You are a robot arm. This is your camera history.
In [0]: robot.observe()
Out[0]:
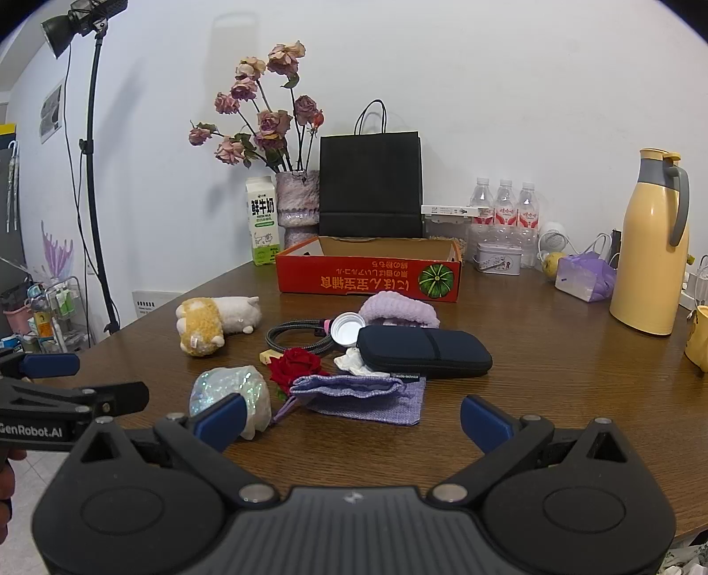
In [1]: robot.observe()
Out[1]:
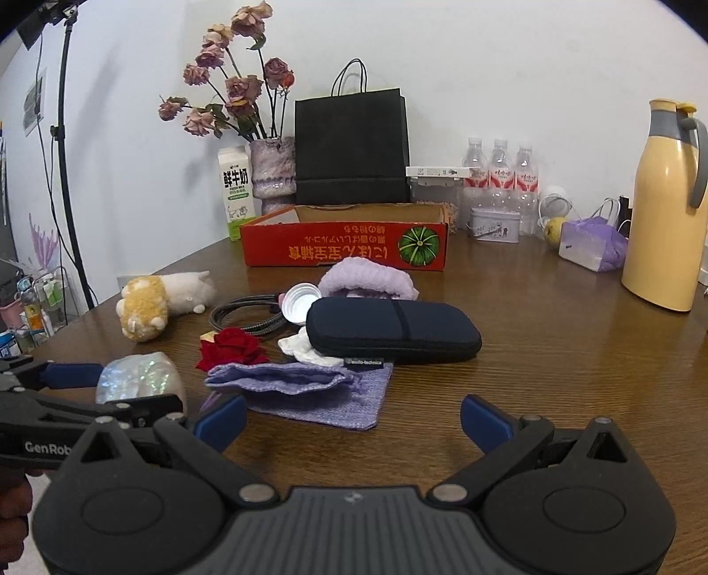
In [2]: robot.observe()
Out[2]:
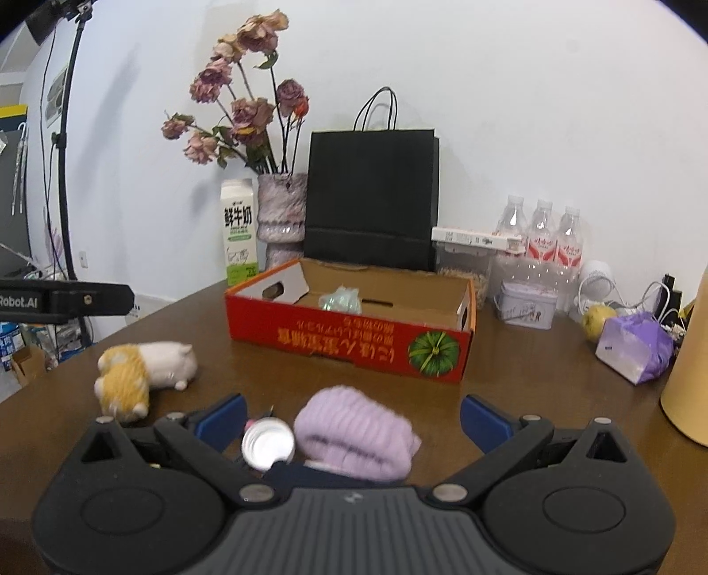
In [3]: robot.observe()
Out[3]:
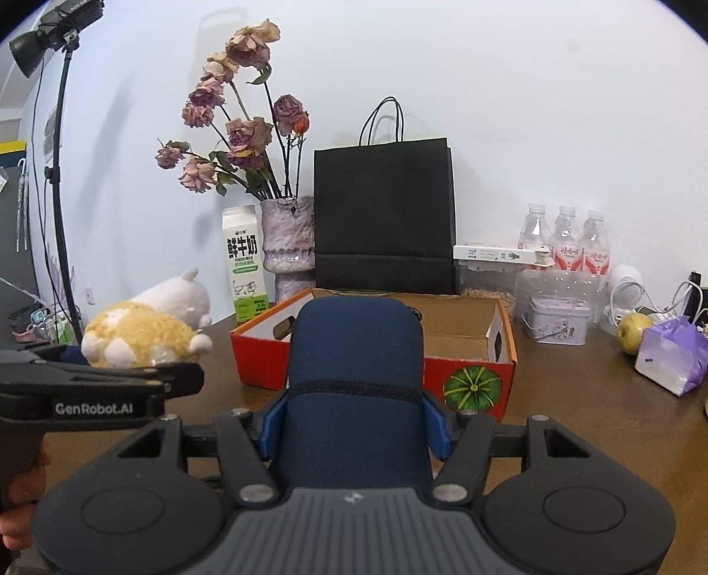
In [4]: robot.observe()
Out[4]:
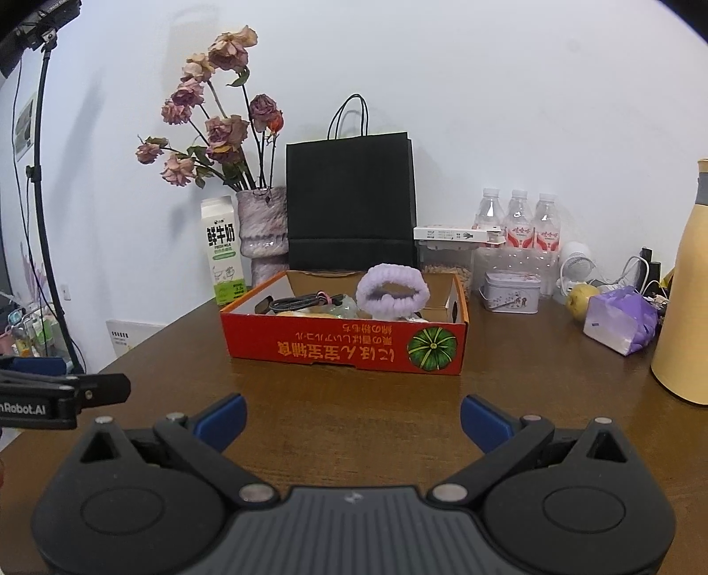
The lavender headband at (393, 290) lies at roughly 17.9 inches from the camera.
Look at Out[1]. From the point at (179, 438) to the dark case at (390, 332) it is 7.4 inches.
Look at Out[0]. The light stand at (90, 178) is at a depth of 25.8 inches.
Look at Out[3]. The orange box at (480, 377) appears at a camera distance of 11.7 inches.
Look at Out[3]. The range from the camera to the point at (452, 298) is 19.9 inches.
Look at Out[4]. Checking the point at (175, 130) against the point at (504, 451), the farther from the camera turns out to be the point at (175, 130).
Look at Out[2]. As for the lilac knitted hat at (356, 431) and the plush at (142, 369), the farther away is the plush.
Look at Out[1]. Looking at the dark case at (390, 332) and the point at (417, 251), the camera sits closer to the dark case at (390, 332).
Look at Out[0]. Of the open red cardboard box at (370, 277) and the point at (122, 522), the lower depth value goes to the point at (122, 522).
